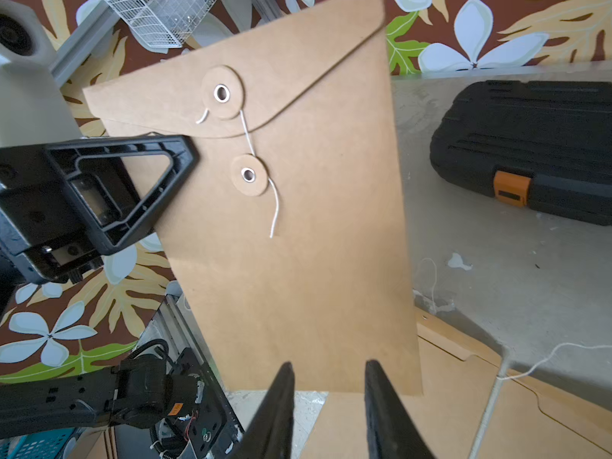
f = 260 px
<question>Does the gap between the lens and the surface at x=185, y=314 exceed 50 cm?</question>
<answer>yes</answer>
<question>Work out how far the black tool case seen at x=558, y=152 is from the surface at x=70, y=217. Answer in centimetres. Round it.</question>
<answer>44 cm</answer>
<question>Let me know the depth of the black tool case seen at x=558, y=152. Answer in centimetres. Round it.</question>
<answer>27 cm</answer>
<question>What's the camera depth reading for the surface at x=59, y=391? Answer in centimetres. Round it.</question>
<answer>38 cm</answer>
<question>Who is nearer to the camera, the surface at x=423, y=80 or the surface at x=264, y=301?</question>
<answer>the surface at x=264, y=301</answer>
